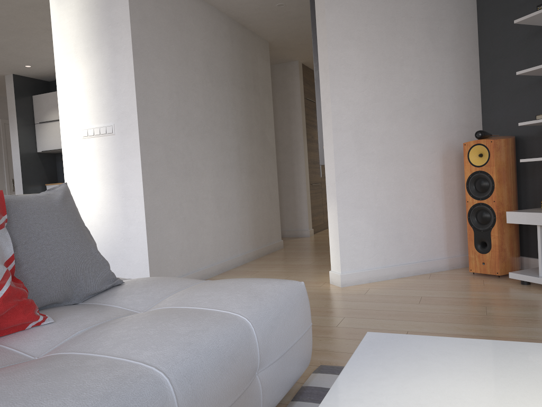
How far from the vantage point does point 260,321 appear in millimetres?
1442

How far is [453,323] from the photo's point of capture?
2.47m

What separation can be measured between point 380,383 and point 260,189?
449cm

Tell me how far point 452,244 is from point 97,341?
10.8 feet

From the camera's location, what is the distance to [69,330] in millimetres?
1320

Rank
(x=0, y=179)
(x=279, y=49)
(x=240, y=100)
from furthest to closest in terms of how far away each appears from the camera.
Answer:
(x=0, y=179) > (x=279, y=49) > (x=240, y=100)

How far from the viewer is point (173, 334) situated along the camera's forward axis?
1201 millimetres

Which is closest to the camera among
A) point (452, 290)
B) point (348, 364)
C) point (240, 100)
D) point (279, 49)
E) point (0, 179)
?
point (348, 364)

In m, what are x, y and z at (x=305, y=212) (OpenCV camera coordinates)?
(0.49, 0.13, 6.72)

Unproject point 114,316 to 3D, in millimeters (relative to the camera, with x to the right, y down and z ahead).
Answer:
(-488, 351, 1460)

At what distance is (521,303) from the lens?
9.03 ft

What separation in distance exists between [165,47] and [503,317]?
3024 mm

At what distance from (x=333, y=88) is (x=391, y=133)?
1.95ft

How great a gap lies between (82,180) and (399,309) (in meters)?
2.49

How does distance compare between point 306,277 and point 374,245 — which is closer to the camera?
point 374,245

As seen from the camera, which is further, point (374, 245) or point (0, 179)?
point (0, 179)

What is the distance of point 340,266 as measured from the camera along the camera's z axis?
347cm

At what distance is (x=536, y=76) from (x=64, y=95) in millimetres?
3547

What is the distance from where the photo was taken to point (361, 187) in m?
3.52

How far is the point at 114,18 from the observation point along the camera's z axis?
339cm

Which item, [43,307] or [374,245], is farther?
[374,245]

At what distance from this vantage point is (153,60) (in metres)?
3.56

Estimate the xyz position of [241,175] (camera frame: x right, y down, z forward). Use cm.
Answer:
(-31, -29, 482)
